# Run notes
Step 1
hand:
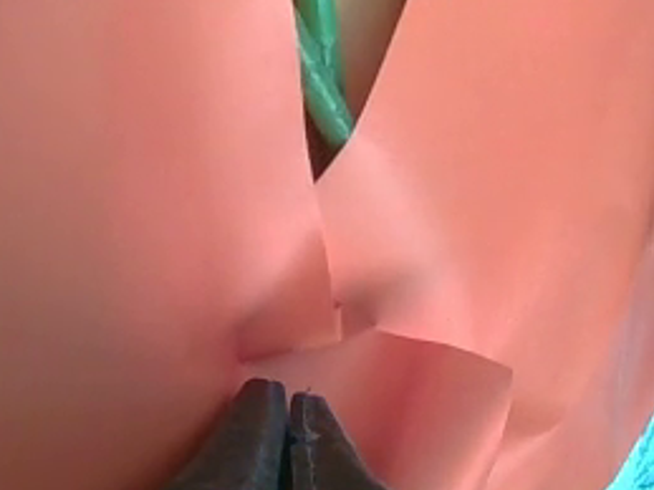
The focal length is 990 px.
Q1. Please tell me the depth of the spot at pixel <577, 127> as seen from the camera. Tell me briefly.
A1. Approximately 19.7 cm.

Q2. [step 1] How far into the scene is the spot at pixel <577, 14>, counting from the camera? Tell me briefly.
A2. Depth: 18.6 cm.

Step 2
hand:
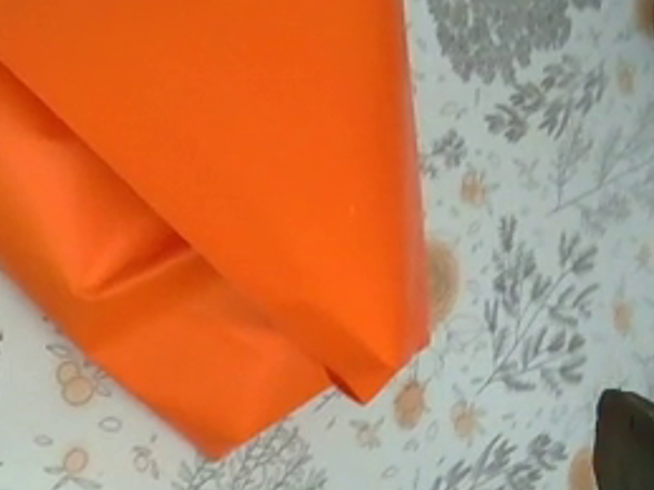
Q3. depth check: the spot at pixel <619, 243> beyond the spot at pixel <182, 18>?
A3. yes

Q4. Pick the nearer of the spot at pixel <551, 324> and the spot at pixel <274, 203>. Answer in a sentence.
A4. I'd say the spot at pixel <274, 203>.

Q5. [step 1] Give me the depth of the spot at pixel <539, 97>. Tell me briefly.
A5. Somewhere near 18.3 cm.

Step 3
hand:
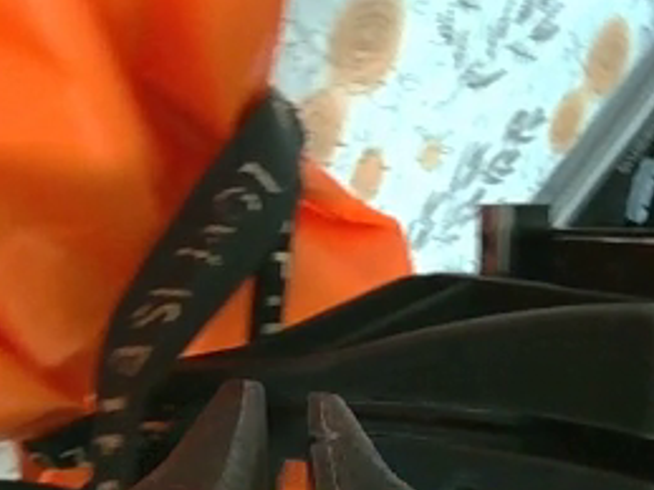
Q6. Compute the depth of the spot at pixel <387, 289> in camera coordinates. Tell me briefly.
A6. Roughly 24.5 cm.

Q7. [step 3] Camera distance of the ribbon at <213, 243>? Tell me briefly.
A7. Close to 22.7 cm.

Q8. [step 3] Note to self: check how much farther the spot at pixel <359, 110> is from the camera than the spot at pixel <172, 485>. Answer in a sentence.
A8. The spot at pixel <359, 110> is farther by 27.7 cm.

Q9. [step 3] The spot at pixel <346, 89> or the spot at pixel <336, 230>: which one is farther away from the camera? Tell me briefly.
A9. Probably the spot at pixel <346, 89>.

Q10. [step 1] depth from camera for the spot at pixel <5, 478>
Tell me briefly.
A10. Close to 11.8 cm.

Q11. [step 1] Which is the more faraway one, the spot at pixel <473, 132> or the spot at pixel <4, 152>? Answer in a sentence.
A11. It's the spot at pixel <473, 132>.

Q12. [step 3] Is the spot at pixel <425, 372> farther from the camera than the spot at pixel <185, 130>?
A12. no

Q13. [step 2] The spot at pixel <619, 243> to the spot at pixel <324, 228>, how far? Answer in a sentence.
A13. They're about 28.6 cm apart.

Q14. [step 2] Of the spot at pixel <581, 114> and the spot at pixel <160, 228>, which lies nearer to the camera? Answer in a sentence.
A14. It's the spot at pixel <160, 228>.

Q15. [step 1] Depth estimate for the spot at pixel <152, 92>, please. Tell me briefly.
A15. 11.6 cm.

